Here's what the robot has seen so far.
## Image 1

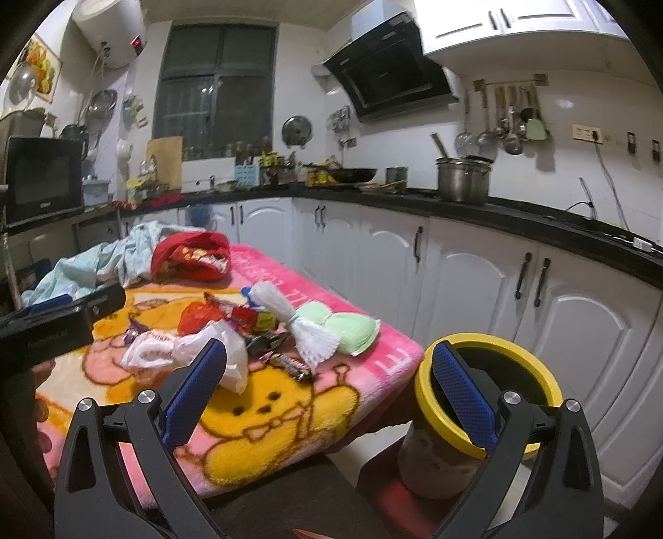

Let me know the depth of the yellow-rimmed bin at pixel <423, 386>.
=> 0.305 meters
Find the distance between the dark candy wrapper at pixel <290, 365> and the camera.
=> 0.294 meters
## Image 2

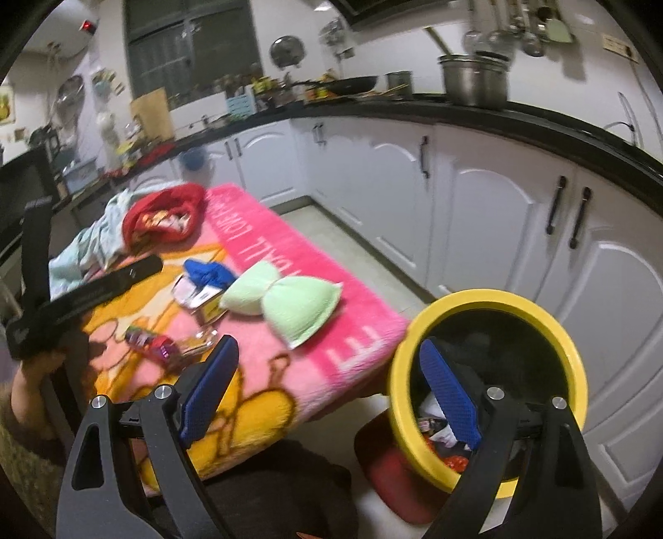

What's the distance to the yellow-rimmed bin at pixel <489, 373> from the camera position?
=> 0.358 meters
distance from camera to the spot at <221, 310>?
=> 0.295 meters
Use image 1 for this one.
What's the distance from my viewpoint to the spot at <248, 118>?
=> 1.977 meters
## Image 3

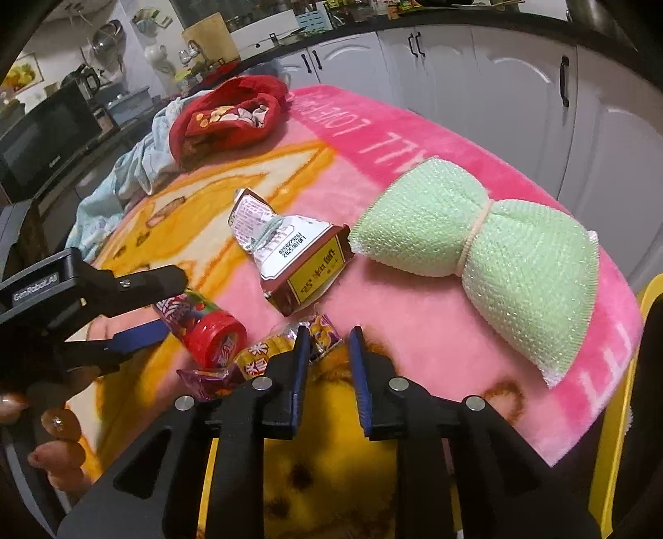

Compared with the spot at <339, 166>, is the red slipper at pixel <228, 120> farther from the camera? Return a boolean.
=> true
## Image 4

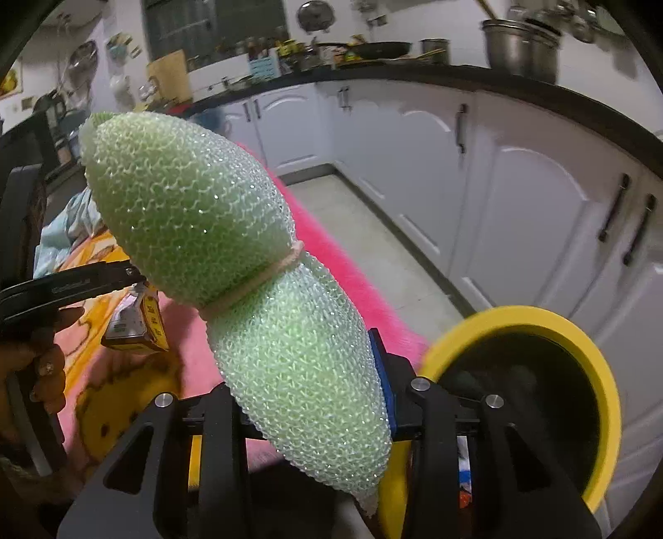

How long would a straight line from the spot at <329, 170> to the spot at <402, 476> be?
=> 1.777 meters
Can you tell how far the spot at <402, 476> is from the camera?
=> 0.126 meters
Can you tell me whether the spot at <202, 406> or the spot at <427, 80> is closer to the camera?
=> the spot at <202, 406>
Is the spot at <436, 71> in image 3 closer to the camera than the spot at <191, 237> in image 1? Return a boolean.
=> false
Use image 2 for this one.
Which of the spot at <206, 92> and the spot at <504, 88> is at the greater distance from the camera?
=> the spot at <206, 92>
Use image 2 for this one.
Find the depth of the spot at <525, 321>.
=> 0.278 meters
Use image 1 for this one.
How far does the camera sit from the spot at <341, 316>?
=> 0.372 meters
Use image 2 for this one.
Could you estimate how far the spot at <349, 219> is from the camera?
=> 1.312 meters
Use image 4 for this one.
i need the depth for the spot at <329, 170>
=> 1.685 meters
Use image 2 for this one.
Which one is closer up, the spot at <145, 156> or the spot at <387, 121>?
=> the spot at <387, 121>
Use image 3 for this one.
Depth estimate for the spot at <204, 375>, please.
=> 0.103 meters
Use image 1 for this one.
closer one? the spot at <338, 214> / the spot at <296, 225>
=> the spot at <338, 214>
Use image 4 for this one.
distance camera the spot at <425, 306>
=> 0.859 meters
